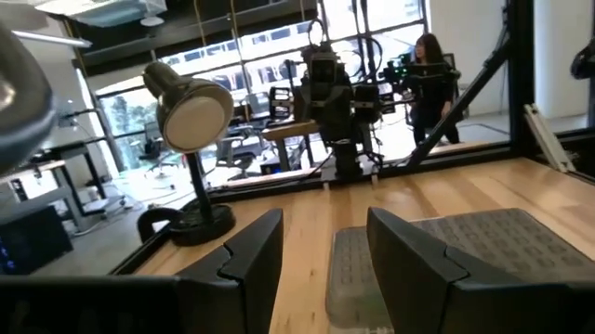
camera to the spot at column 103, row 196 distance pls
around 385.6 cm
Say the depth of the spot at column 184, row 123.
around 47.6 cm
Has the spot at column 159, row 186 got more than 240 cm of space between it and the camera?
yes
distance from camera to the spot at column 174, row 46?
around 419.0 cm
